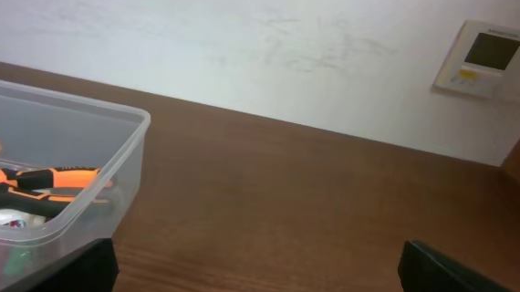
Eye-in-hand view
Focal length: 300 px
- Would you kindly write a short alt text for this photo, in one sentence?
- A translucent bin holding orange and black items sits on a brown wooden surface beside a white wall.
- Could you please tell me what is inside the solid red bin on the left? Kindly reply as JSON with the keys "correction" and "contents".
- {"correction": "The bin is not solid red; it is translucent and greyish.", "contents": "items with orange and black parts"}
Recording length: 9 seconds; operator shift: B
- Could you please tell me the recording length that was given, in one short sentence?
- The recording length is 9 seconds.
- Edge to edge, how wide is the wall thermostat located at (489, 59) in millimetres?
- 134 millimetres.
- Tell me the distance from the camera to the wall thermostat located at (489, 59). [millimetres]
- 535 millimetres.
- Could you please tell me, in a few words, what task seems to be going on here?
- Unclear; nothing is being held
